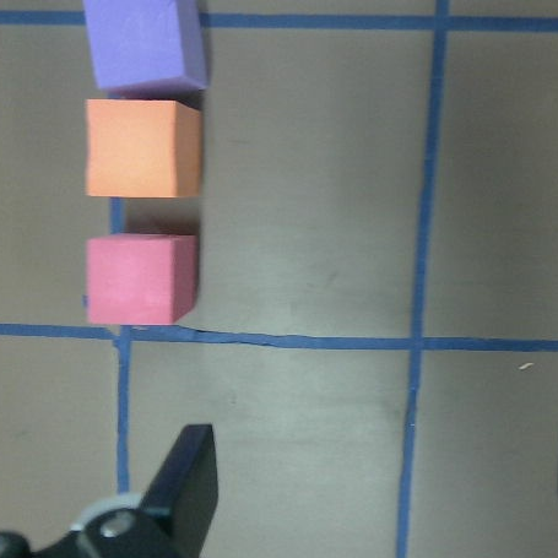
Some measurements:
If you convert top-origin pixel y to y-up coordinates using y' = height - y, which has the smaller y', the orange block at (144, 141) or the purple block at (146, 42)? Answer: the orange block
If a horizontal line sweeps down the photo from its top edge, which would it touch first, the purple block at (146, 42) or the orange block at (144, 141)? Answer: the purple block
